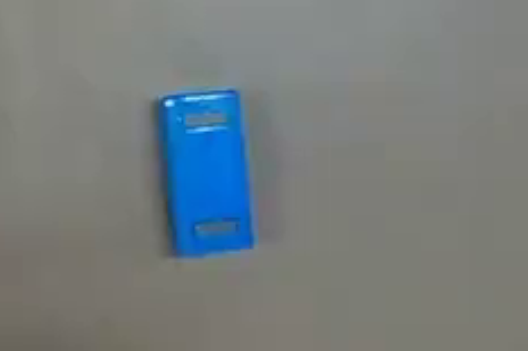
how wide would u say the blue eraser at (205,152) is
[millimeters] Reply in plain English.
The estimated width of the blue eraser at (205,152) is 53mm.
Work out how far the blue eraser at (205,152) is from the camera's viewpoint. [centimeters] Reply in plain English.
The blue eraser at (205,152) has a depth from the camera of 58.7cm.
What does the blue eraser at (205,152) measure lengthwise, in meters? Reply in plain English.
Taking its longest dimension, the blue eraser at (205,152) measures about 0.109m.
